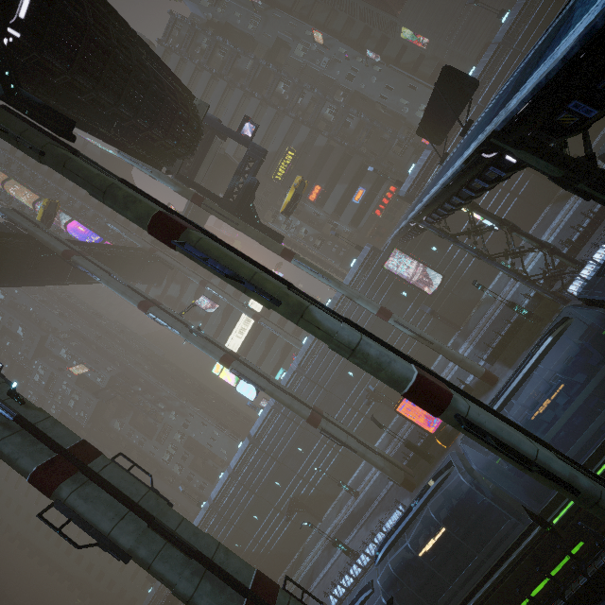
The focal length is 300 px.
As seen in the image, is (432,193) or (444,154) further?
(444,154)

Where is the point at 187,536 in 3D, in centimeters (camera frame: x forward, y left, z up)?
(1183, 449, -915)

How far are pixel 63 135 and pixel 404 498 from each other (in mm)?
31164

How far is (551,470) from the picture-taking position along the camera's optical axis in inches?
309

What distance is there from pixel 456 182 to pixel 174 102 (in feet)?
57.1

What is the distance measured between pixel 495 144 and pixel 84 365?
69.2 metres

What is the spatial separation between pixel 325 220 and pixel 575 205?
1185 inches

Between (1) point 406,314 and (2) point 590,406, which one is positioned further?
(1) point 406,314

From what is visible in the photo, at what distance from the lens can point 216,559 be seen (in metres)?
11.6

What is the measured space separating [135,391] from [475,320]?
57.6 metres

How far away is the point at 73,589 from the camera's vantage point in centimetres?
6744

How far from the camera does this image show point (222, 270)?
873 centimetres

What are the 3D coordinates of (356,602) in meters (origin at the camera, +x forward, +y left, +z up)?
(14.94, -2.68, -14.82)

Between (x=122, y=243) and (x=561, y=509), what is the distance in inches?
2421

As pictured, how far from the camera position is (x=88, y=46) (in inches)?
512

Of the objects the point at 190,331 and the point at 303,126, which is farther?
the point at 303,126

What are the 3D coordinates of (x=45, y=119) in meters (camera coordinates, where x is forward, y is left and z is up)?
(10.23, 8.68, 6.19)

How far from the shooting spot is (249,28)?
47781 millimetres

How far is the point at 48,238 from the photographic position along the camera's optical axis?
2845cm

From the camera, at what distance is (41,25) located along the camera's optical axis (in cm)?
1134

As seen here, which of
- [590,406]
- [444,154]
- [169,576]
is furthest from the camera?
[444,154]

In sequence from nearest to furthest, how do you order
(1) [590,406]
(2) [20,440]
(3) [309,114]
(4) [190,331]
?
(2) [20,440]
(1) [590,406]
(4) [190,331]
(3) [309,114]

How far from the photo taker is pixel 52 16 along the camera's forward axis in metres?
11.4
